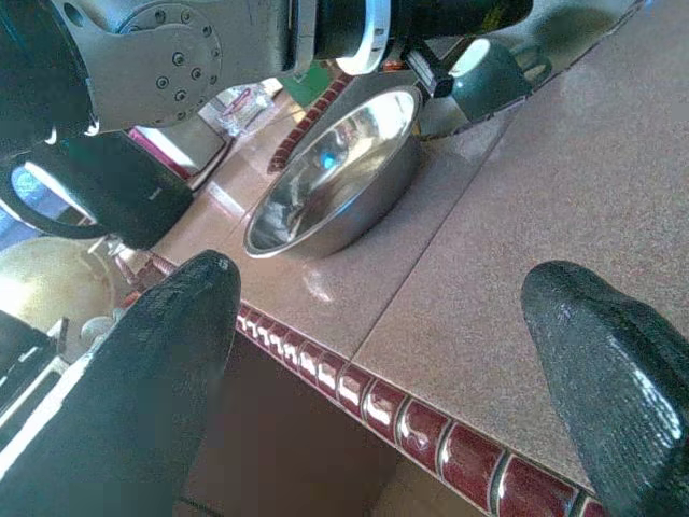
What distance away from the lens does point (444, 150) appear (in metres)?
0.24

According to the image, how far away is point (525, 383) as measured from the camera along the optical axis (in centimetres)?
12.0

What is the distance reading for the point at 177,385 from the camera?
6.9 centimetres

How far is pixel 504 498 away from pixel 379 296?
0.10 meters

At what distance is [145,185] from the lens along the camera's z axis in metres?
0.68

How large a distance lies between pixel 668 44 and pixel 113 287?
102.3cm

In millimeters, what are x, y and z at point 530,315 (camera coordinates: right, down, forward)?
(41, 14, 94)

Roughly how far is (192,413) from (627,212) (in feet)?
0.44

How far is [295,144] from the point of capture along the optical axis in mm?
542

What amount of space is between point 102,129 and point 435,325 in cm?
16.2

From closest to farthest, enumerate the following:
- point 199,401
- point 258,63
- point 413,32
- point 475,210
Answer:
point 199,401, point 475,210, point 258,63, point 413,32

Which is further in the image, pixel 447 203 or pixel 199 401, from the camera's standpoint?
pixel 447 203

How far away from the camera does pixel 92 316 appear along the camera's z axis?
93.1 centimetres

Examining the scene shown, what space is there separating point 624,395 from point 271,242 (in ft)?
0.79

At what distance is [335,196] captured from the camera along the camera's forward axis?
0.31 metres

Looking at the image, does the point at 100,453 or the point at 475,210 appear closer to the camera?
the point at 100,453

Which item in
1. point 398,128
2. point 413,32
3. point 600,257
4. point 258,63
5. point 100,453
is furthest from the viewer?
point 398,128

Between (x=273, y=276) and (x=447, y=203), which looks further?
(x=273, y=276)

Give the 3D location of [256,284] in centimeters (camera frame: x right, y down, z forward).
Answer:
(-5.9, 2.2, 30.0)

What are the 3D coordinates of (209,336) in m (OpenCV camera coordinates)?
(-0.025, 0.016, 0.082)

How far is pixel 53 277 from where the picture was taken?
0.91 metres

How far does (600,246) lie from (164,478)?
0.13 m

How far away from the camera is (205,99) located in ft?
0.68
